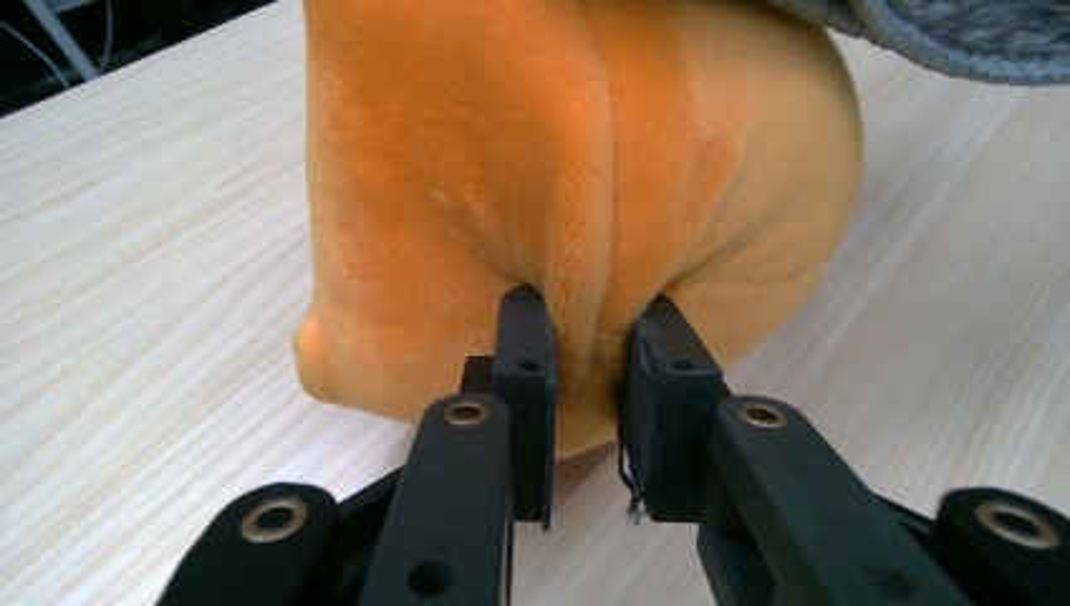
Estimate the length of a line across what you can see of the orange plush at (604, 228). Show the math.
True size ≈ 11.1 cm
Edges: (311, 228), (844, 228)
Size in the image = 844 - 311 = 533 px
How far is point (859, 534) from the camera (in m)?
0.051
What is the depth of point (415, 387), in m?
0.120
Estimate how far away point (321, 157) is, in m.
0.117
